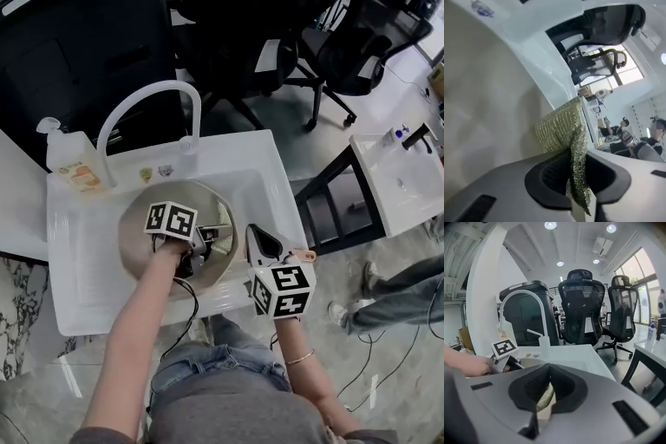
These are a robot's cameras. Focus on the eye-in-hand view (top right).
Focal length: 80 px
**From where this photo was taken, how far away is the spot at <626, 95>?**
Approximately 318.8 centimeters

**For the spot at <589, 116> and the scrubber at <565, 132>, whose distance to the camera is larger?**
The spot at <589, 116>

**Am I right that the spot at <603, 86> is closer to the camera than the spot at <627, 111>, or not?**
No

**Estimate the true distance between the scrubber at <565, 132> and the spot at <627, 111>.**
Approximately 457.0 centimeters

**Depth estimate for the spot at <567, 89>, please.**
Approximately 26.9 centimeters

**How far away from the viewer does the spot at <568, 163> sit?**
Approximately 8.5 centimeters

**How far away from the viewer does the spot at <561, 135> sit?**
Approximately 10.5 centimeters

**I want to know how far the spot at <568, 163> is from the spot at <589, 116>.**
Approximately 62.0 centimeters

